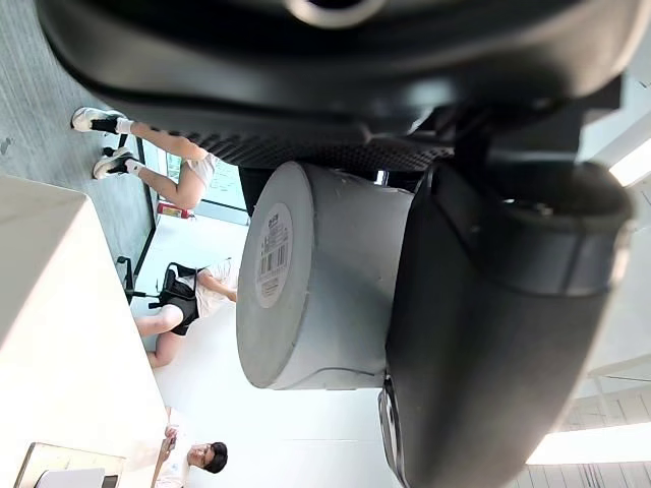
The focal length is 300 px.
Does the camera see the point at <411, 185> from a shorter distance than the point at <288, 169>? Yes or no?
no
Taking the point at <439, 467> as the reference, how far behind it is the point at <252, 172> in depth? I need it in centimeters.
4.2 cm
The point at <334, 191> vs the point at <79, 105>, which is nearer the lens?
the point at <334, 191>
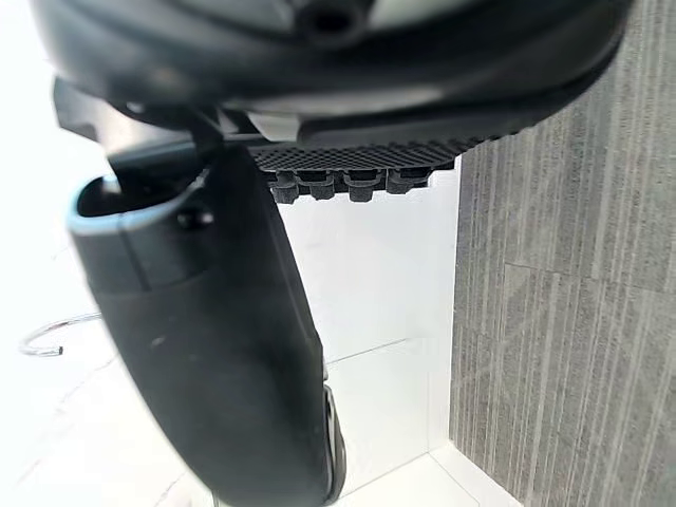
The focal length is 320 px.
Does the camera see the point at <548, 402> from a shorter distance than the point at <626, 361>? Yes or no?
no
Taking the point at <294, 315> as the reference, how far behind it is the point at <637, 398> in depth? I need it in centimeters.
51.4 cm
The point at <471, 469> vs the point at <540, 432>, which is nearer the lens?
the point at <540, 432>
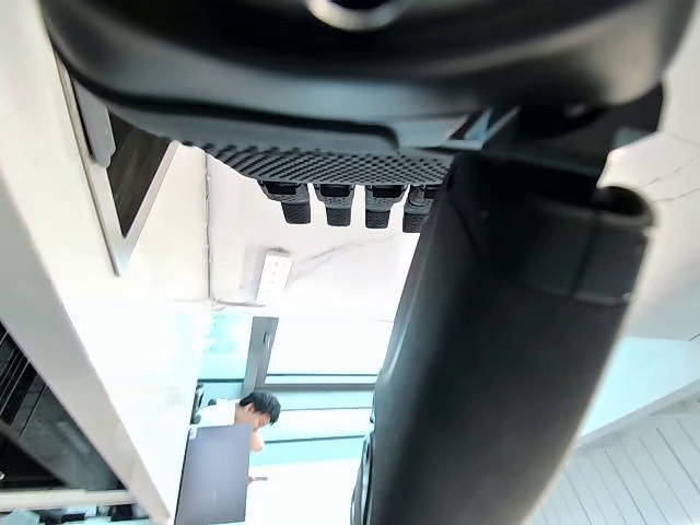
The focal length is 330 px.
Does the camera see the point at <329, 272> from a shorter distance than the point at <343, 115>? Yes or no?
no
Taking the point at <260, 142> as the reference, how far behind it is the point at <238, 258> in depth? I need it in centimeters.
84.8 cm
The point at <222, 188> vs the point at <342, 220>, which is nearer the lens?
the point at <342, 220>
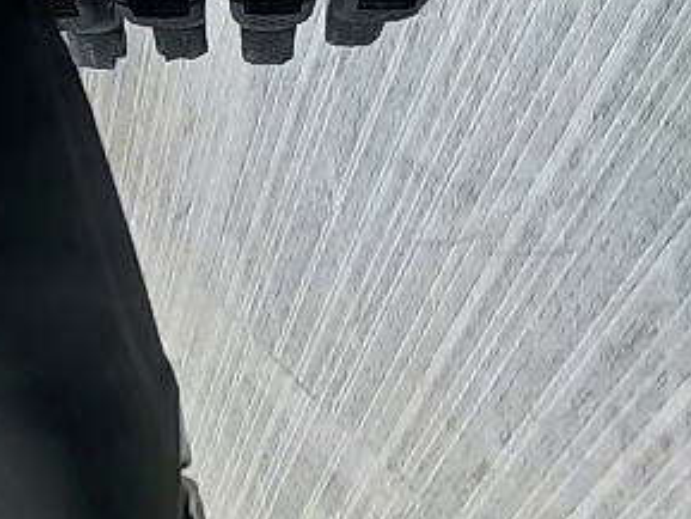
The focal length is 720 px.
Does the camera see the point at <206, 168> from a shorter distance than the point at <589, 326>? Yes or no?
no
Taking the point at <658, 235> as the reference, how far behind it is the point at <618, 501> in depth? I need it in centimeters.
10.8 cm
